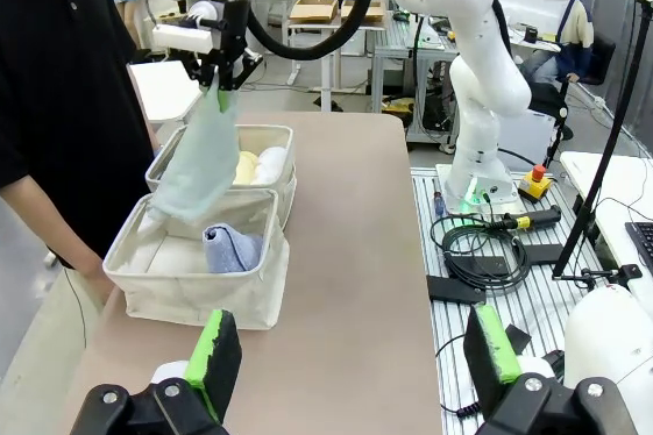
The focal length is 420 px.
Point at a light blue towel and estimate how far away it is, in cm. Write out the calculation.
Location: (233, 251)
Edge pixels: (232, 228), (232, 272)
Apparent size = 272 - 228 = 44 px
Real size ≈ 6.5 cm
Depth = focal length · real size / apparent size = 420 · 6.5 / 44 = 62.0 cm
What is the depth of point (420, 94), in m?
2.594
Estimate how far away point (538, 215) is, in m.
1.084
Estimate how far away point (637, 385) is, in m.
0.324
